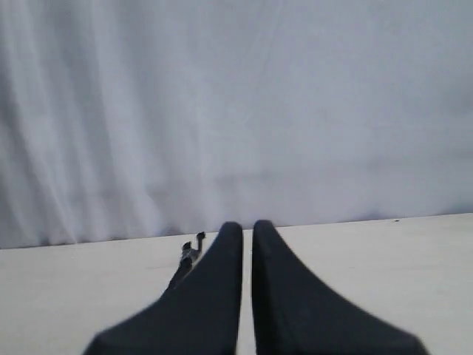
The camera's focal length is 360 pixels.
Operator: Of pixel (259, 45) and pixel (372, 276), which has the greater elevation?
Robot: Pixel (259, 45)
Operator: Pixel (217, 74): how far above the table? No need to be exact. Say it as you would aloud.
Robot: Three hundred twenty-two millimetres
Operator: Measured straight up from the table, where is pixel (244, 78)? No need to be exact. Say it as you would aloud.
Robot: Three hundred eight millimetres
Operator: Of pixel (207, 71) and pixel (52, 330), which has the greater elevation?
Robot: Pixel (207, 71)
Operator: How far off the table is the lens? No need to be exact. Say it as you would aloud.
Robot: Three hundred twenty-two millimetres
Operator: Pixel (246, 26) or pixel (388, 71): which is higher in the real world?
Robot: Pixel (246, 26)
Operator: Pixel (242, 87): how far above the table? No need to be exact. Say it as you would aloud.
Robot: Two hundred ninety-two millimetres
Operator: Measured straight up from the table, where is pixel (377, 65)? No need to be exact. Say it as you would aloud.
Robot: Two hundred ninety-three millimetres
